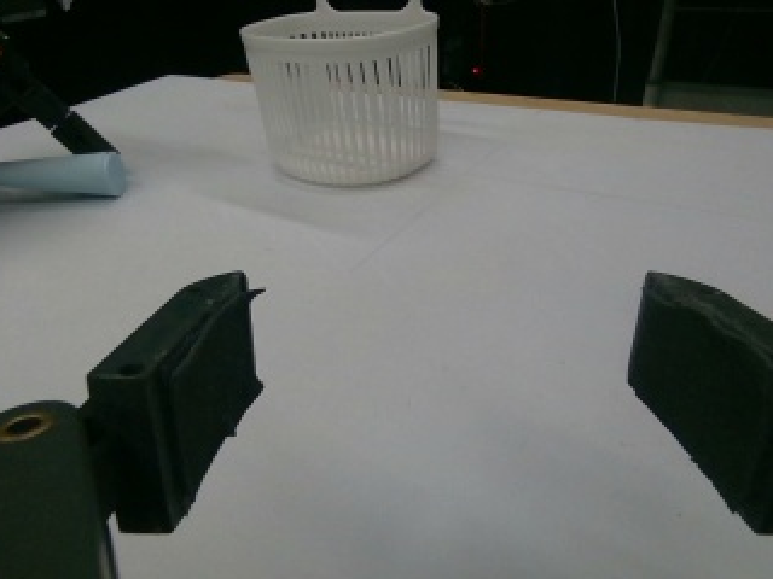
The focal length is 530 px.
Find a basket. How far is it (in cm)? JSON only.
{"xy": [341, 66], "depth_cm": 29.9}
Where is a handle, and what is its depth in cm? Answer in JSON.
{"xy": [78, 174], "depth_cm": 36.0}
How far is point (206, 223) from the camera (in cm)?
32.5
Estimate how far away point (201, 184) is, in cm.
37.9
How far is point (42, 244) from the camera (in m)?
0.320
